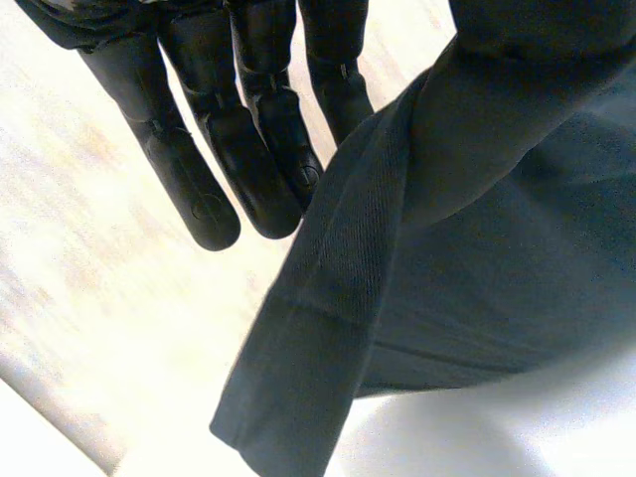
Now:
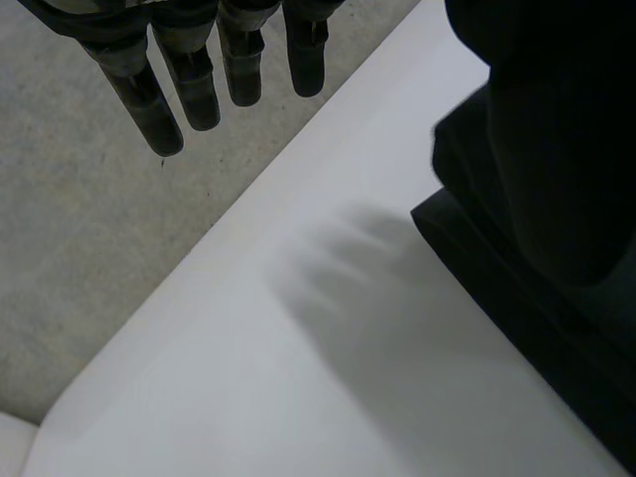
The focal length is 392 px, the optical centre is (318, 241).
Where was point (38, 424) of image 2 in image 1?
out of view
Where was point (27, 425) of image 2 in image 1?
out of view
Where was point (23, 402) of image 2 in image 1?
[111, 464]
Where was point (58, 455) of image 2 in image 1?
out of view
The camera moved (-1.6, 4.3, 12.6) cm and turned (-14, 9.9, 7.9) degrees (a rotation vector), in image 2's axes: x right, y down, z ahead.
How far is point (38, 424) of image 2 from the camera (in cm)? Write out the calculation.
Match in image 1: out of view, so can't triangulate
Depth by eye ≈ 49.1 cm
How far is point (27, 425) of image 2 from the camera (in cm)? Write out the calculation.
Match in image 1: out of view, so can't triangulate
Depth by eye ≈ 47.6 cm
